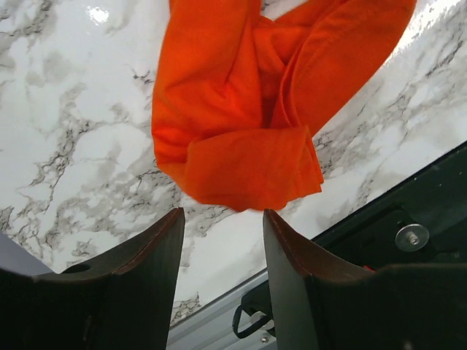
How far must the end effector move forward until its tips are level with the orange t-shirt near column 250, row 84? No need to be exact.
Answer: About 0.10 m, forward only.
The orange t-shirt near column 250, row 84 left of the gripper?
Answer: no
